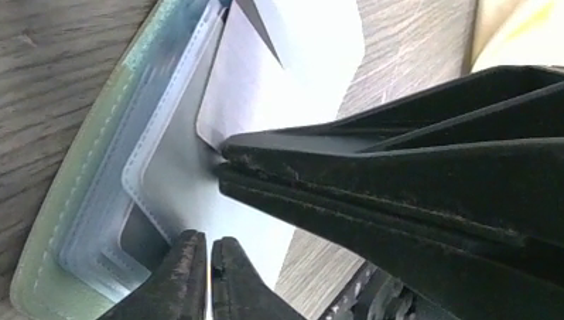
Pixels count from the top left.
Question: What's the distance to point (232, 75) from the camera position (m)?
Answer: ~0.159 metres

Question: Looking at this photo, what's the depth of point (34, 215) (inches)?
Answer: ~4.8 inches

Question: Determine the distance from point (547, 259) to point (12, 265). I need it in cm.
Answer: ~10.1 centimetres

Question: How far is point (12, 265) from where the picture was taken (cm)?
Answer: ~12.0 centimetres

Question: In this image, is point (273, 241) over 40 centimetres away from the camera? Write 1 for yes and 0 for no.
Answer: 0

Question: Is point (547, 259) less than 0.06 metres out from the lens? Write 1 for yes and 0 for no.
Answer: 0

